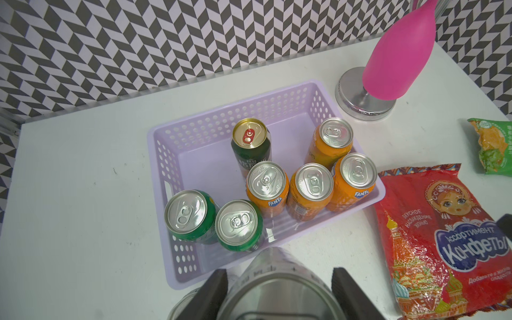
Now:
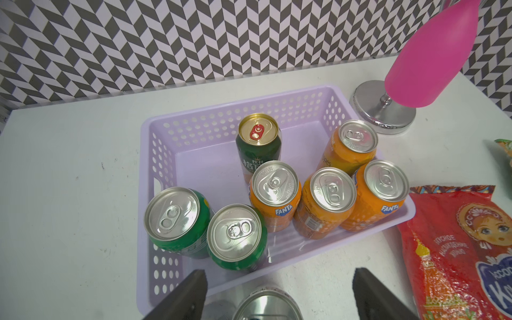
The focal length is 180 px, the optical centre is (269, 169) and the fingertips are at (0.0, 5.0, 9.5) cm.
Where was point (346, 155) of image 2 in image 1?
[326, 150]
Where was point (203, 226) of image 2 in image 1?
[211, 219]
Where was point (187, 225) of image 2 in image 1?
[198, 220]
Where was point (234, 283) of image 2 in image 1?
[240, 261]
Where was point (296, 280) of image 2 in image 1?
[291, 254]
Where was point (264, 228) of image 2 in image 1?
[260, 217]
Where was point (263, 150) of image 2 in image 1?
[255, 151]
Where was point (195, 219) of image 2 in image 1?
[204, 215]
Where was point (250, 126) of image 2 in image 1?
[242, 131]
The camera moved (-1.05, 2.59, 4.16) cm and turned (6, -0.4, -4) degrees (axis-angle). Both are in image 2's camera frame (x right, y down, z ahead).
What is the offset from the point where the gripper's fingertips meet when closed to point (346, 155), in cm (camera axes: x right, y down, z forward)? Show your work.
Same point in image 1: (326, 150)
Lens distortion: small
Corrected for the turn = (326, 150) rotated by (-6, 0.4, 4) degrees = (328, 173)
Shift in x = 328 − 346 = -18 px
Pixels from centre = 328 − 269 = 59 px
Depth = (focal length × move right − pixels from centre × move ahead) / shift = (180 × (-1.05) − 59 × 4.16) / (-18) = (-189 − 245.44) / (-18) = -434.44 / (-18) = 24.1 cm
Right of the camera = (x − centre x) × depth / focal length = (346 − 269) × 24.1 / 180 = 10.3 cm
Down from the camera = (y − centre y) × depth / focal length = (155 − 169) × 24.1 / 180 = -1.9 cm
From the fingertips = (right, down, depth) − fingertips = (10.3, -1.9, 24.1) − (0.0, 5.0, 9.5) = (10.3, -6.9, 14.6) cm
Is that point where the fingertips would close? no
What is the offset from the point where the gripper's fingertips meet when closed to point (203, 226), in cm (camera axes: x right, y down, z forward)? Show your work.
Same point in image 1: (211, 219)
Lens distortion: small
Corrected for the turn = (211, 219) rotated by (-6, 0.4, 4) degrees = (206, 235)
Shift in y = 235 − 226 = 9 px, too small to triangulate
Depth by eye ≈ 19.4 cm
Right of the camera ≈ -7.1 cm
Down from the camera ≈ 5.7 cm
From the fingertips = (right, down, depth) − fingertips = (-7.1, 5.7, 19.4) − (0.0, 5.0, 9.5) = (-7.1, 0.7, 9.9) cm
Is that point where the fingertips would close? no
